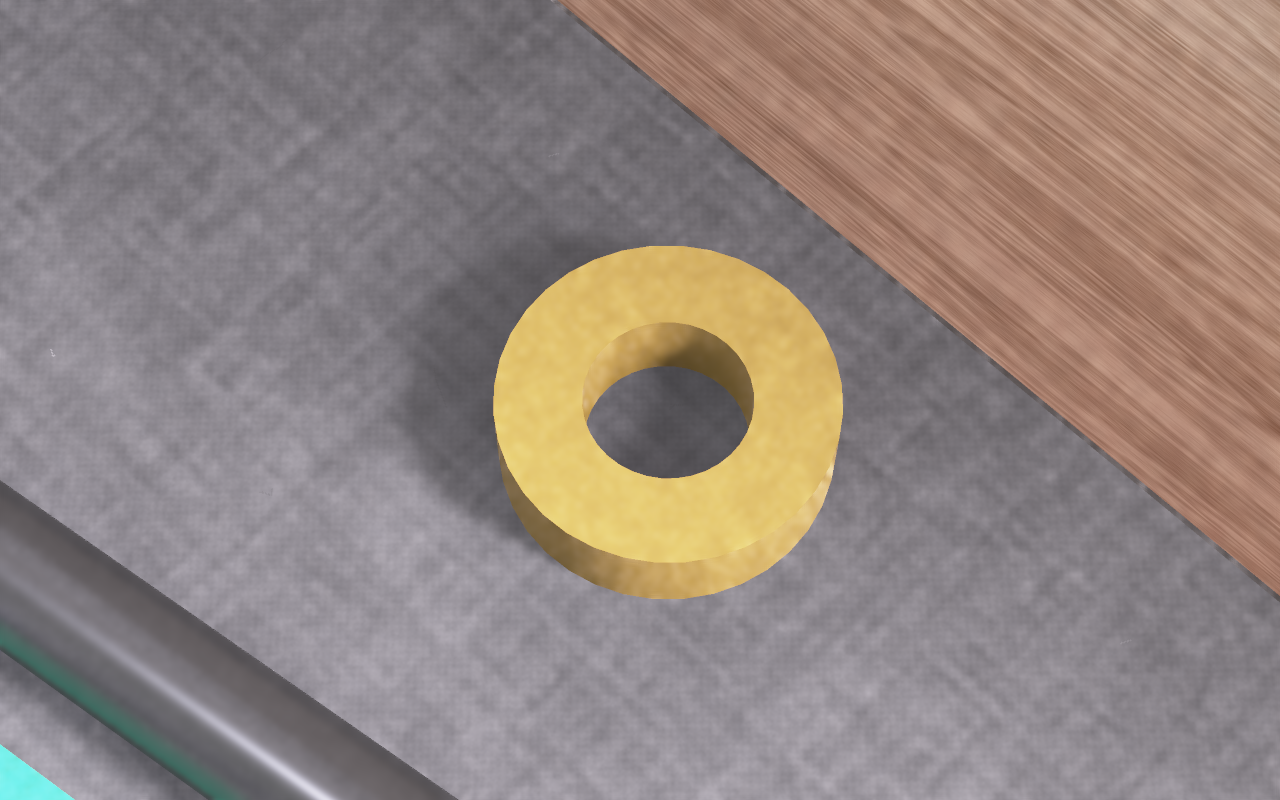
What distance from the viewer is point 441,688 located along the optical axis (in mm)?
444

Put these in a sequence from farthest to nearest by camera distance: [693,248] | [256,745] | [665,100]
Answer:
[665,100] → [693,248] → [256,745]

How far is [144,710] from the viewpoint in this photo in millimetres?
417

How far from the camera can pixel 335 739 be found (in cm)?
41.5

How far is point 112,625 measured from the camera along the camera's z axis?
1.383 ft

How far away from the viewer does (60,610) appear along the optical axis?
0.42 m

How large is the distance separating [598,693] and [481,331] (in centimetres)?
7.8

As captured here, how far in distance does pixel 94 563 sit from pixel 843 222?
29.2cm

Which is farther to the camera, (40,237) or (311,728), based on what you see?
(40,237)

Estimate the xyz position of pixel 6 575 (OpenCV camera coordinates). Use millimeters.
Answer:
(-112, 31, 425)

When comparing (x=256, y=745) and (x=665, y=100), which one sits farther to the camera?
(x=665, y=100)

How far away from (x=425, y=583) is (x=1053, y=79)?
0.619ft

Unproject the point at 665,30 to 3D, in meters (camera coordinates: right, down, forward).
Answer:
(0.007, -0.102, 0.665)

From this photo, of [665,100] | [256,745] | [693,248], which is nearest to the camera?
[256,745]

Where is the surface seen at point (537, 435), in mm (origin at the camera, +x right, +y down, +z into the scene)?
(-19, 7, 444)

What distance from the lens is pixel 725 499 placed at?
1.441 ft

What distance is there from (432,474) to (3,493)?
0.08 m

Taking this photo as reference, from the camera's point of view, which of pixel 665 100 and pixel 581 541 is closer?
pixel 581 541

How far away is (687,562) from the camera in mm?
434

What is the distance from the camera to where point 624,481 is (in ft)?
1.45

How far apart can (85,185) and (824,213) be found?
0.24 m

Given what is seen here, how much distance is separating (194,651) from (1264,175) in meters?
0.24

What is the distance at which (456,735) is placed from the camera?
1.443 feet
